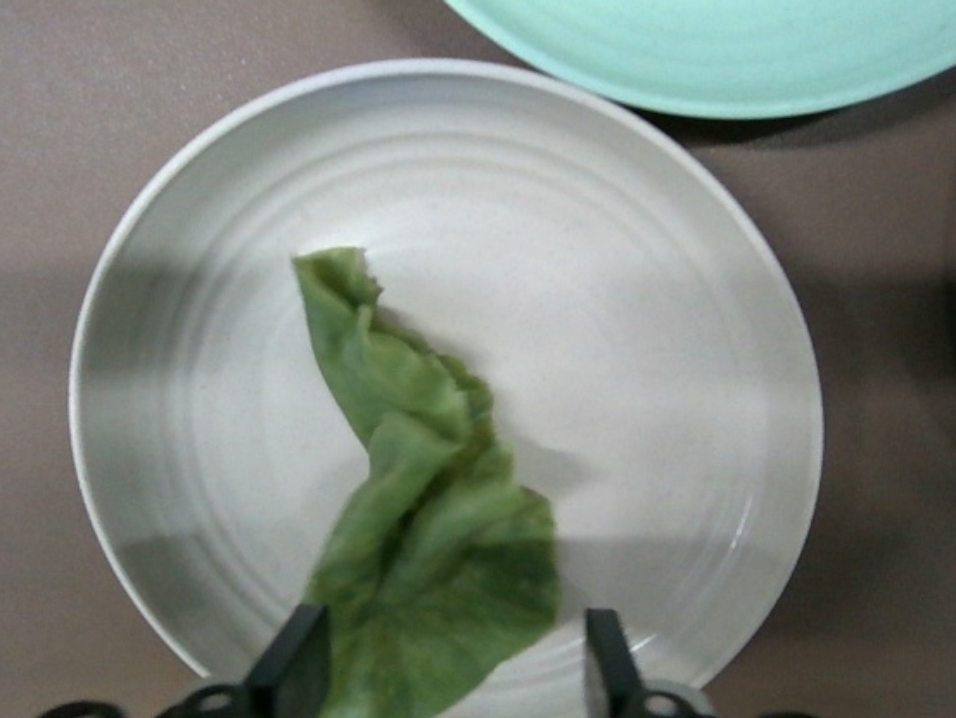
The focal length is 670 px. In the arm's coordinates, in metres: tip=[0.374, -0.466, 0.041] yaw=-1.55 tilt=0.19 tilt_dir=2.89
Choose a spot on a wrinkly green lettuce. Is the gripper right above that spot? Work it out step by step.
Wrinkly green lettuce: at (433, 575)
Spot straight below the gripper: (465, 604)
Gap right in the picture ≈ -0.008 m
Gap up in the picture ≈ 0.011 m
Picture right, in the arm's axes = (cos(yaw), sin(yaw)) = (cos(-1.55), sin(-1.55)) = (0.021, -1.000)
Picture up, in the arm's axes = (-sin(yaw), cos(yaw)) = (1.000, 0.021)
Move = gap right × picture right + gap up × picture up = -0.008 × (0.021, -1.000) + 0.011 × (1.000, 0.021) = (0.011, 0.008) m
New position = tip + move = (0.374, -0.466) + (0.011, 0.008) = (0.385, -0.458) m
Distance to move = √(0.011² + 0.008²) = 0.014 m
Lined up (within 0.02 m)? 0.014 < 0.02, so yes
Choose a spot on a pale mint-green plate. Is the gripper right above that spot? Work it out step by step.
Pale mint-green plate: at (709, 51)
Spot straight below the gripper: (465, 604)
Gap right in the picture ≈ 0.059 m
Gap up in the picture ≈ 0.141 m
Picture right, in the arm's axes = (cos(yaw), sin(yaw)) = (cos(-1.55), sin(-1.55)) = (0.021, -1.000)
Picture up, in the arm's axes = (-sin(yaw), cos(yaw)) = (1.000, 0.021)
Move = gap right × picture right + gap up × picture up = 0.059 × (0.021, -1.000) + 0.141 × (1.000, 0.021) = (0.142, -0.056) m
New position = tip + move = (0.374, -0.466) + (0.142, -0.056) = (0.516, -0.522) m
Distance to move = √(0.142² + (-0.056)²) = 0.153 m
Lined up (within 0.02 m)? 0.153 ≥ 0.02, so no
